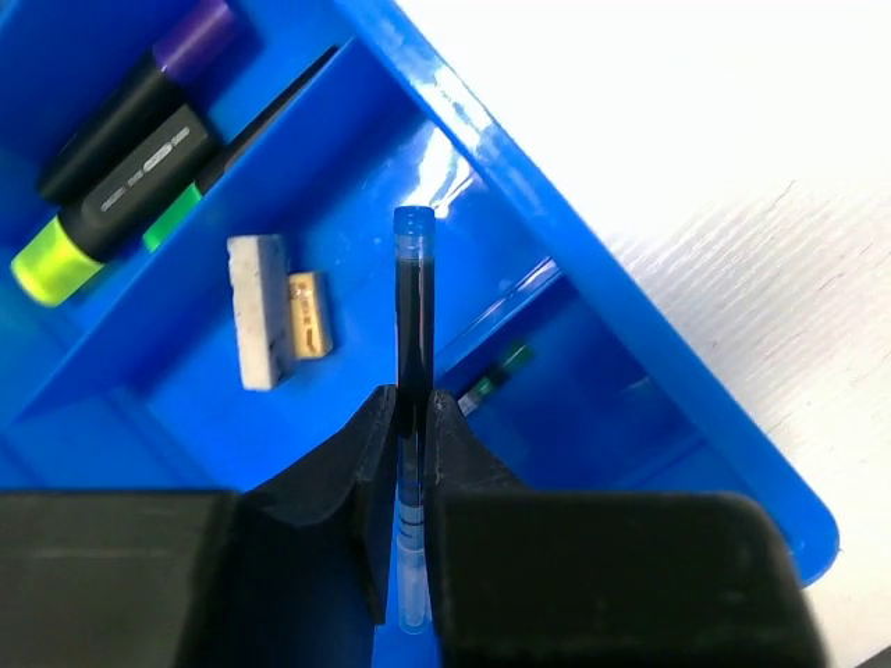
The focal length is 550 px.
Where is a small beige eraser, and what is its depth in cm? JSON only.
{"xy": [311, 312], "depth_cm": 20.7}
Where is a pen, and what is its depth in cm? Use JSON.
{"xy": [414, 301], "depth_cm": 13.2}
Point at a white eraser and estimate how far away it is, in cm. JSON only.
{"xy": [259, 309], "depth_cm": 18.8}
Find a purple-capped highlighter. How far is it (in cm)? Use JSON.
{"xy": [131, 96], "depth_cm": 19.7}
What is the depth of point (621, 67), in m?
0.187
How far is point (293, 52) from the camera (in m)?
0.203
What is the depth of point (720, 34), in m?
0.179
